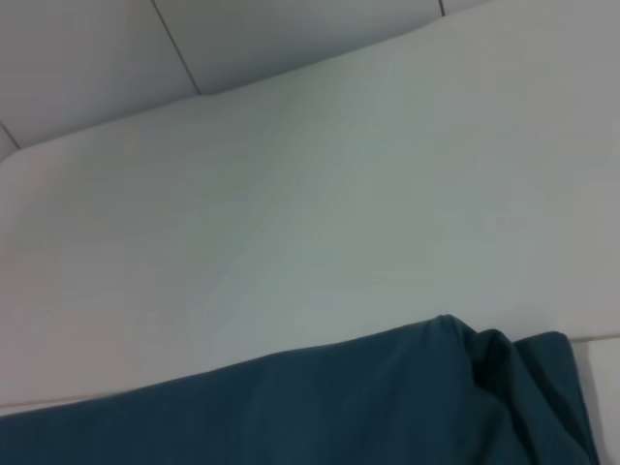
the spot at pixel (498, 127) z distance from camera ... 530 mm
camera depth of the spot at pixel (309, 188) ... 571 mm
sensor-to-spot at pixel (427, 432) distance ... 311 mm
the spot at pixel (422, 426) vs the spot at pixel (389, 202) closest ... the spot at pixel (422, 426)
